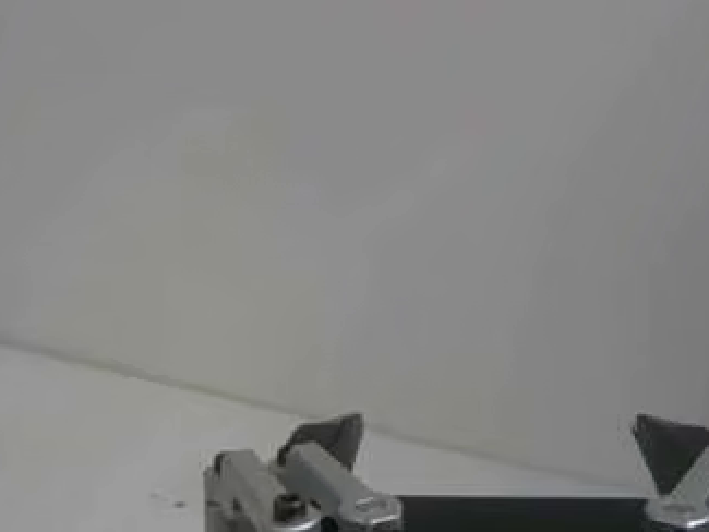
Can you tell how far the point at column 68, row 136 is from the camera? Roughly is fine. Answer: About 57 cm
How far off is the point at column 603, row 467 from whoever took this picture? Roughly is fine. Answer: About 52 cm
From the viewpoint of this shot, is the point at column 295, row 376 under 30 cm away? Yes or no? Answer: No
How far off is the point at column 369, row 140 from the point at column 68, row 136? Roughly is fine. Answer: About 23 cm
Let me know the depth of the point at column 369, row 140. Roughly is fine. Answer: About 51 cm
Checking: how far is the point at column 219, row 7 from the point at column 603, row 467? Roughly is fine. Answer: About 44 cm
Estimate depth: the point at column 367, row 62. Roughly is fine. Answer: About 51 cm
Give me the depth of the point at column 219, row 7. Roughly is fine. Answer: About 53 cm
